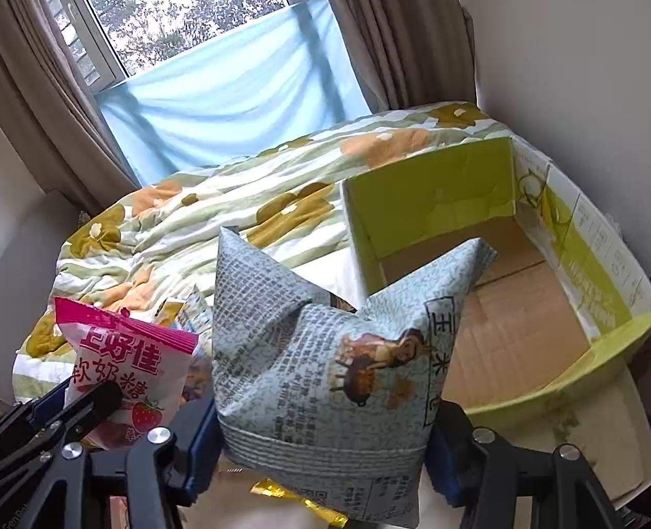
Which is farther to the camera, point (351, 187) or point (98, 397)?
point (351, 187)

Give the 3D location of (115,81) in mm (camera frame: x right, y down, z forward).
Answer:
(-1035, -951, 1122)

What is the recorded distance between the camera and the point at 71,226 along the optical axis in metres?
1.226

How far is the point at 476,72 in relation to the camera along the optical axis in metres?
1.156

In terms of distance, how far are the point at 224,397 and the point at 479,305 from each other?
0.335m

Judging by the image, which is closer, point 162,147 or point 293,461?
point 293,461

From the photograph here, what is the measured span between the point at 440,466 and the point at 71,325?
0.668 feet

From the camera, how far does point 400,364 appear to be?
0.075 metres

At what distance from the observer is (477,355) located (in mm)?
302

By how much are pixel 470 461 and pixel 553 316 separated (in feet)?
1.036

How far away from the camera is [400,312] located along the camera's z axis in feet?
0.276

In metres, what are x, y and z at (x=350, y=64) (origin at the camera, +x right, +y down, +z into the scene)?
(0.118, -0.919, 1.234)

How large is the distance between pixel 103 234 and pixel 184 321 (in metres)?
1.058

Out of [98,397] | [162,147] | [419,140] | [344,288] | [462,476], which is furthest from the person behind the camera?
[162,147]

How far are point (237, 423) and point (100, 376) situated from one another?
5.19 inches

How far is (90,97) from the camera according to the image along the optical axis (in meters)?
1.060

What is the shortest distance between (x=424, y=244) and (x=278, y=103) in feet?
4.270

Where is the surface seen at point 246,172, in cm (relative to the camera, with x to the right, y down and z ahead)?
(-29.9, -35.5, 115.1)

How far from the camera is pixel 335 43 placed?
1.240 metres

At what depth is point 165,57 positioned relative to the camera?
1.144 m

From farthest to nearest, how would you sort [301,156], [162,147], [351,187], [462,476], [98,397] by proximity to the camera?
[162,147]
[301,156]
[351,187]
[98,397]
[462,476]

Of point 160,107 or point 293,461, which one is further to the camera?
point 160,107

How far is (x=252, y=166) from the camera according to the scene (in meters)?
1.168
